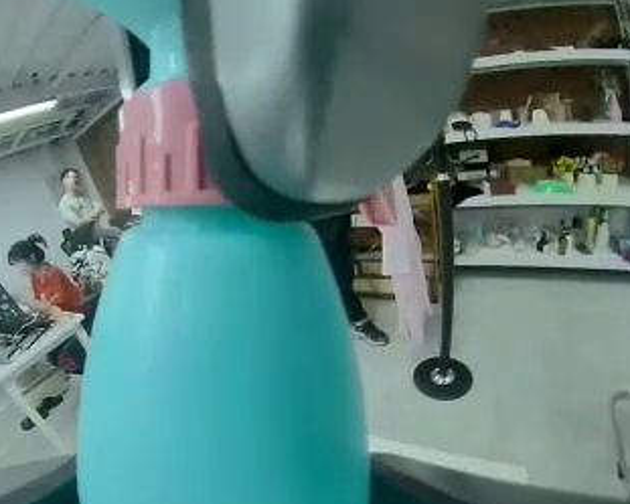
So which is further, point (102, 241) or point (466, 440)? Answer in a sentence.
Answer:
Between point (102, 241) and point (466, 440), the one lying at greater depth is point (102, 241).
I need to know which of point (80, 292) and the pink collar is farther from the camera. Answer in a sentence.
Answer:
Between point (80, 292) and the pink collar, the more distant from the lens is point (80, 292).
